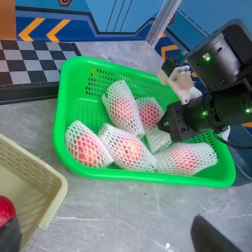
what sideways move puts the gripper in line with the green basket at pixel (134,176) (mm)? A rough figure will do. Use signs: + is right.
41
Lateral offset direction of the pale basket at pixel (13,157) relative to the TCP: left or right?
left
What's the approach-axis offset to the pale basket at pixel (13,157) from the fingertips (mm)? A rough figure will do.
156
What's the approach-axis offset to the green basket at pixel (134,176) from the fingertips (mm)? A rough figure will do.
145
